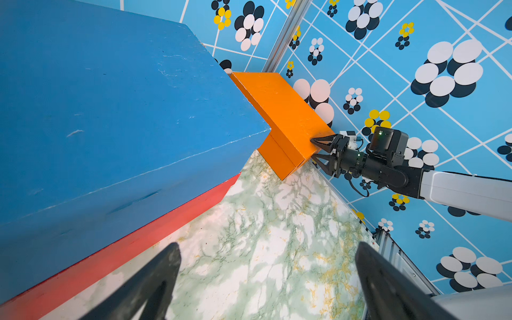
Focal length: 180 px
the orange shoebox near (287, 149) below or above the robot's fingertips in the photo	above
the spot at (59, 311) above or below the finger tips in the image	below
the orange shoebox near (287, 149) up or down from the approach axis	down
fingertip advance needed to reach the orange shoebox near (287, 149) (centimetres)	38.9
